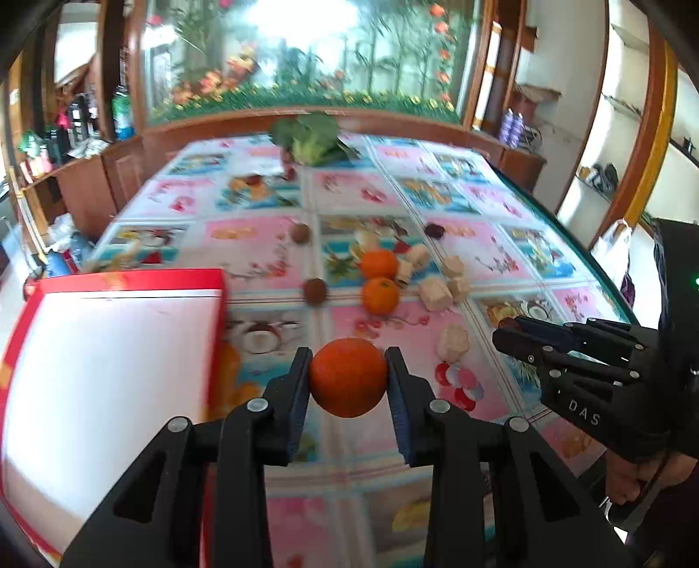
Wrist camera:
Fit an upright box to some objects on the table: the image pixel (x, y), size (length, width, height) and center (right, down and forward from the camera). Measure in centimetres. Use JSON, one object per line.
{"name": "brown round nut", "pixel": [314, 291], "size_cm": [1.8, 1.5, 2.0], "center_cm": [-2.8, 0.9, 22.0]}

